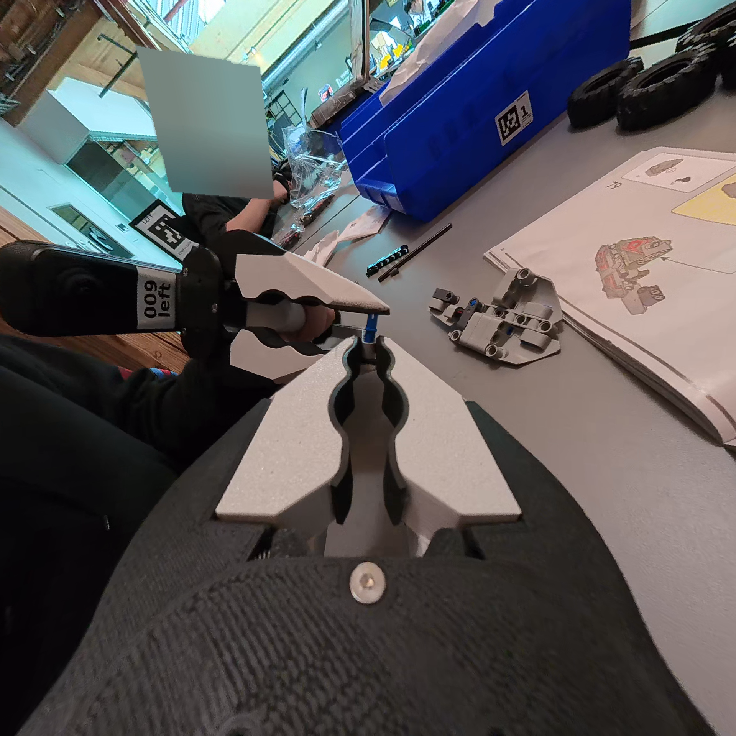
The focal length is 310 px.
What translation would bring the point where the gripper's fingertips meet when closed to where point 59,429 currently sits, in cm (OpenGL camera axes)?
(-24.6, -6.3, -9.4)

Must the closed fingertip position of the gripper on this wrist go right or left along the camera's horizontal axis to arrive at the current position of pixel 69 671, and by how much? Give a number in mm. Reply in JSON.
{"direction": "left", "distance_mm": 42}

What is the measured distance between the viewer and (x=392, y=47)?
3.583 metres

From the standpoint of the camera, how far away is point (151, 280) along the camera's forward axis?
0.194 metres

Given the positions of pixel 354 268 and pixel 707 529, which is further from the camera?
pixel 354 268

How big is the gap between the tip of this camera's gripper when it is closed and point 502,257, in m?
0.152

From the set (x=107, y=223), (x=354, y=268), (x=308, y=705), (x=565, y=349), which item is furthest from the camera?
(x=107, y=223)

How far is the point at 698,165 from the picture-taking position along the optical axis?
0.188m

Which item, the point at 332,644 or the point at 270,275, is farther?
the point at 270,275

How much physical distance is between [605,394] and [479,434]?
9.9cm

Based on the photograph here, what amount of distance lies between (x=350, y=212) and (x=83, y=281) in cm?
53.6

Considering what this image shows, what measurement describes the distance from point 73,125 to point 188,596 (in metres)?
5.738

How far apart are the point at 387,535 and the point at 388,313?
4.46 inches

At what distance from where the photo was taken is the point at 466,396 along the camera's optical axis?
0.185m

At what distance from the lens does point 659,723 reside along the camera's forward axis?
0.124 ft

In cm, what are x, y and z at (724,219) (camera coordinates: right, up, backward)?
(17.9, 7.5, -15.5)

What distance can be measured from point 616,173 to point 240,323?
0.291 m

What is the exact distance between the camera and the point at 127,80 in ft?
14.599

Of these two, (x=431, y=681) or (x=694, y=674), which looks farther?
(x=694, y=674)

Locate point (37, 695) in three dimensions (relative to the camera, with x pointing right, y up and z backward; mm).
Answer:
(-165, -164, -154)

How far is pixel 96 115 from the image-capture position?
12.789 feet

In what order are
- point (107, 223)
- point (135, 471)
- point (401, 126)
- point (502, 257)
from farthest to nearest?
point (107, 223) > point (401, 126) > point (135, 471) > point (502, 257)

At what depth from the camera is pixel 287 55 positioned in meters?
4.458

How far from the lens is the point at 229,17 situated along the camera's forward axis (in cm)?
421.6

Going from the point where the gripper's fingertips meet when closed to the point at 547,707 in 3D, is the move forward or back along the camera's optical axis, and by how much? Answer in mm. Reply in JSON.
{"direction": "back", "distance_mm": 114}

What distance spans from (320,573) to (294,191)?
965mm

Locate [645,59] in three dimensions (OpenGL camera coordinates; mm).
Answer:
(274, 304, -305)
